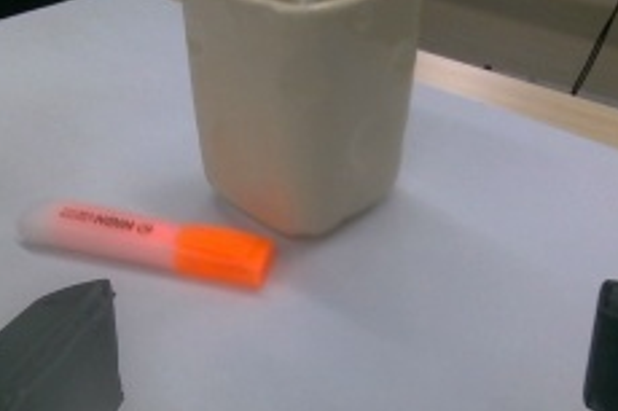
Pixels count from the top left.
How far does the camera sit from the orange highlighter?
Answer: Roughly 25.7 centimetres.
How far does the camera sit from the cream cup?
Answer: Roughly 21.7 centimetres.
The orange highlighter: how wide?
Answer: 2.2 centimetres
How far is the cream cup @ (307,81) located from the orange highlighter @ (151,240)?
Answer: Just about 9.7 centimetres.
